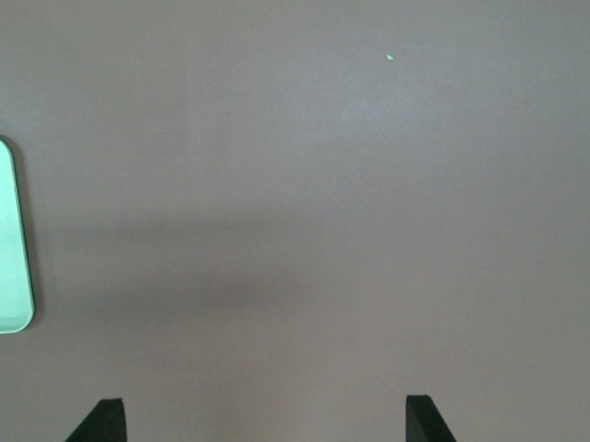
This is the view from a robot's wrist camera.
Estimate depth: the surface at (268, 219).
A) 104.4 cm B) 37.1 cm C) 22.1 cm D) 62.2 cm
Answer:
D
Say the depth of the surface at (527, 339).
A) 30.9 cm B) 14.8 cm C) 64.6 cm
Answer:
C
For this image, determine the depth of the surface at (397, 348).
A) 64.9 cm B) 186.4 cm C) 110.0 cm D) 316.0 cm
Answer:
A
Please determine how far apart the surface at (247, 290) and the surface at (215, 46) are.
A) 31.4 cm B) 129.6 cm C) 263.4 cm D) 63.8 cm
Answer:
A
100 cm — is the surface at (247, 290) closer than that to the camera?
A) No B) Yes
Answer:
B
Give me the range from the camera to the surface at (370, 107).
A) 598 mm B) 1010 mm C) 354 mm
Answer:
A
